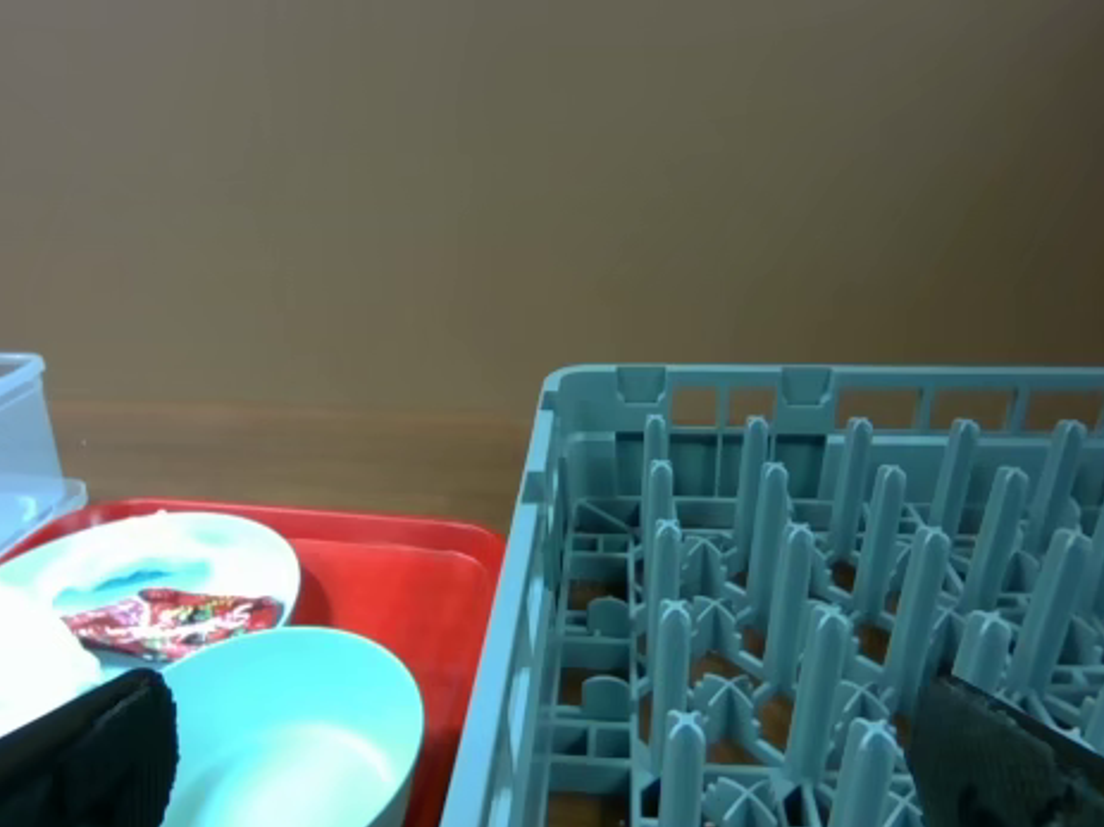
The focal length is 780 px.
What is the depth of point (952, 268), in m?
0.549
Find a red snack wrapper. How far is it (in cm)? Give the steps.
Location: (158, 623)
Endpoints: (67, 625), (273, 625)
Size in the image = 273 − 67 = 206 px
True size ≈ 10.8 cm
Distance = focal length × true size / size in the image = 780 × 10.8 / 206 = 40.9 cm
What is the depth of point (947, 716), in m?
0.087
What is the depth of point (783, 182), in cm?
54.2
